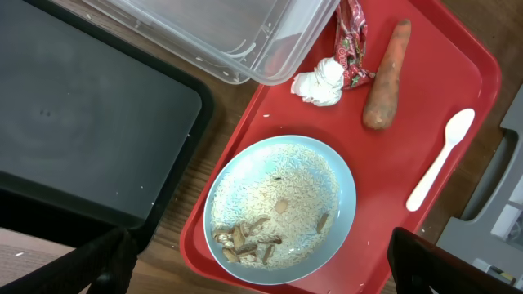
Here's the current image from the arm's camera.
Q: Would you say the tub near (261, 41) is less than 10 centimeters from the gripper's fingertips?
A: Nope
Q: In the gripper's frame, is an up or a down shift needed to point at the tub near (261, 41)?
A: Up
